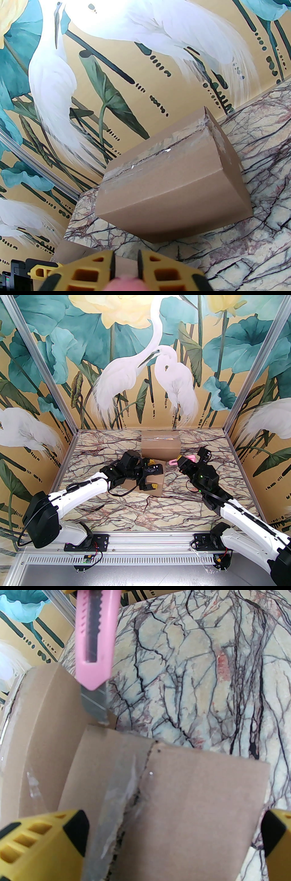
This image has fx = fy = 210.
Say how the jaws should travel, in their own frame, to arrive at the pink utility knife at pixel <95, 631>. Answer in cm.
Left: 3.7 centimetres, up: 8.3 centimetres and forward: 5.2 centimetres
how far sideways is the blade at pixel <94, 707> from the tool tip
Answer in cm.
Left: 4.2 centimetres
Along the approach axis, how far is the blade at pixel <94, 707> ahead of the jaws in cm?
~5.0 centimetres
